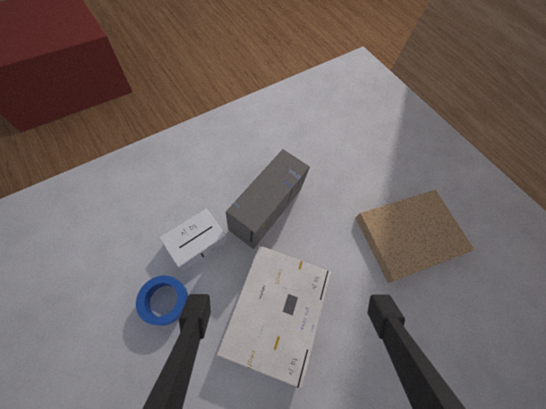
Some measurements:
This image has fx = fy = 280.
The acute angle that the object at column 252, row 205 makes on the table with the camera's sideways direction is 54 degrees.
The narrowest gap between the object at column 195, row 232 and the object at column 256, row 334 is 0.039 meters.
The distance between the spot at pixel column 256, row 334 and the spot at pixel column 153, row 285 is 0.115 meters.
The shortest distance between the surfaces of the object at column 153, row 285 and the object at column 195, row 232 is 0.010 meters.
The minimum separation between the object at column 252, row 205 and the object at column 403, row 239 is 0.079 meters.
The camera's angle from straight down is 25 degrees.
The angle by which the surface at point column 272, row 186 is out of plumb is 90 degrees.
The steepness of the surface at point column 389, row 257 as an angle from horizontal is 1 degree.
